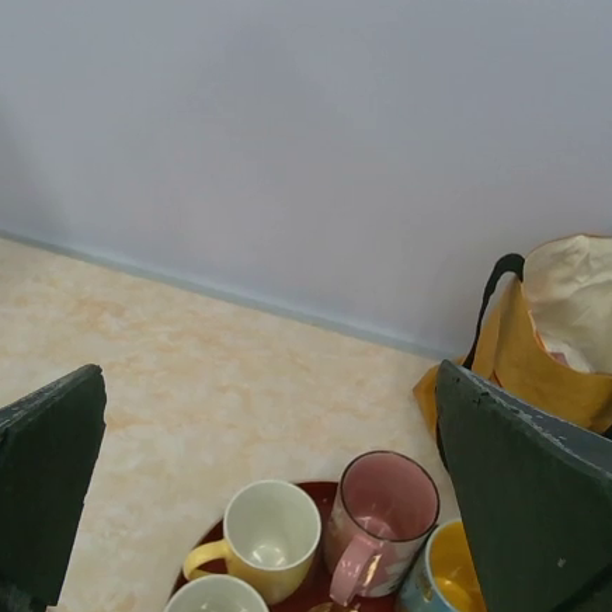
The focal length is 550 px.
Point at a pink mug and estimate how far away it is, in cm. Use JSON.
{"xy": [385, 514], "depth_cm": 54.4}
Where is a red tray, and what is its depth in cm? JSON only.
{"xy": [306, 609], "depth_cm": 50.4}
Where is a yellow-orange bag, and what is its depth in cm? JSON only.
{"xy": [609, 331], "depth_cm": 63.4}
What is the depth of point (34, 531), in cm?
10.4
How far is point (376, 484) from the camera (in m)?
0.514
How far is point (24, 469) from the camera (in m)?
0.100
